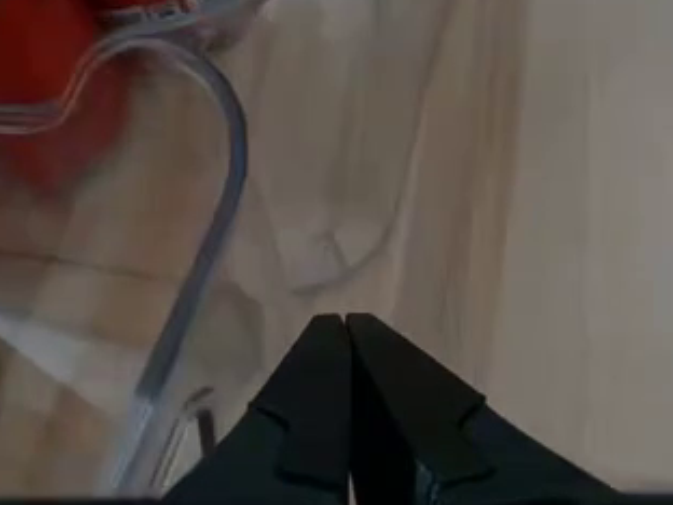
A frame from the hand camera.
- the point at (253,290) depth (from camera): 0.202m
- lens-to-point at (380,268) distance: 0.198m
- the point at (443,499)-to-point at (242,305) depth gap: 0.141m
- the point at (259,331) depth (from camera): 0.195m
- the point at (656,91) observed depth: 0.209m
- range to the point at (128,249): 0.222m
